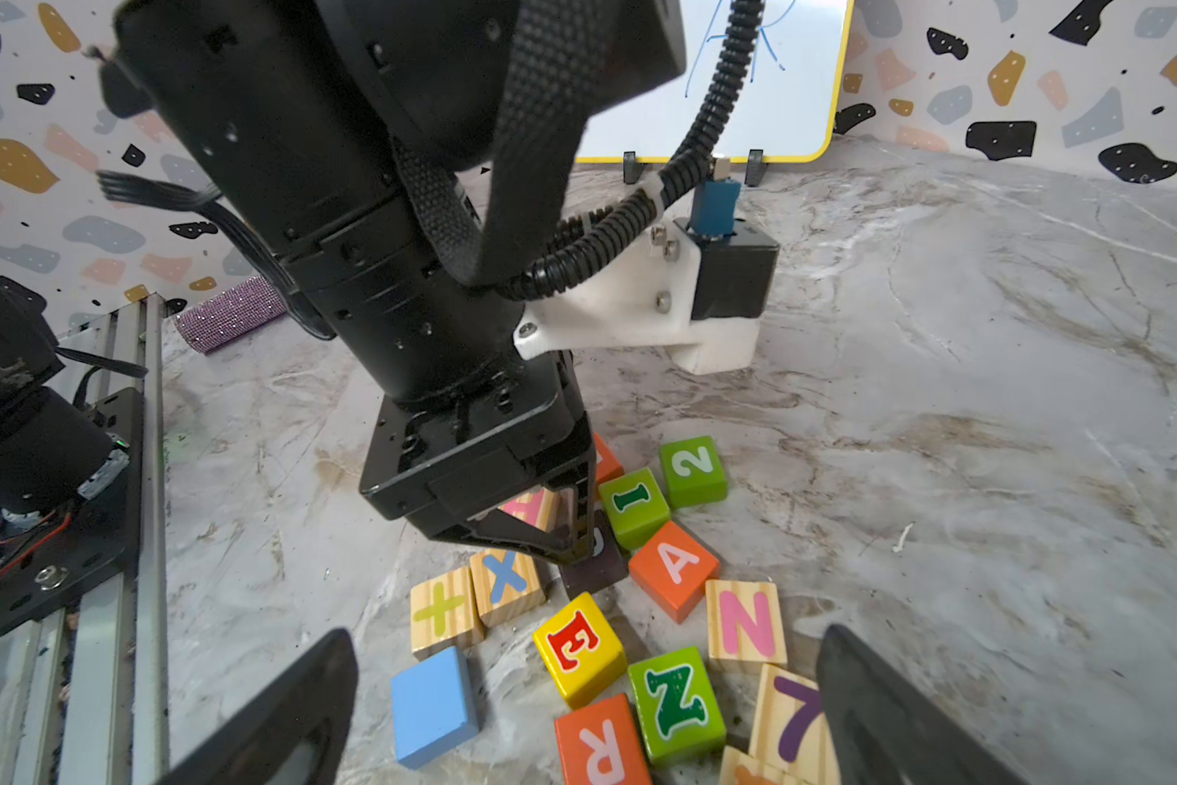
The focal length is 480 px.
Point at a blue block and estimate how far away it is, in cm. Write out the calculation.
Position in the image: (435, 718)
Edges: (393, 717), (471, 699)
Apparent size = √((471 − 393)² + (717 − 699)²) = 80 px
True size ≈ 3.2 cm
Distance from the camera = focal length × true size ÷ apparent size = 480 × 3.2 ÷ 80 = 19.2 cm
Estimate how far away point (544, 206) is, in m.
0.083
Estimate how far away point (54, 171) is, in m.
0.474
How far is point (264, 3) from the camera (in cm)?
9.6
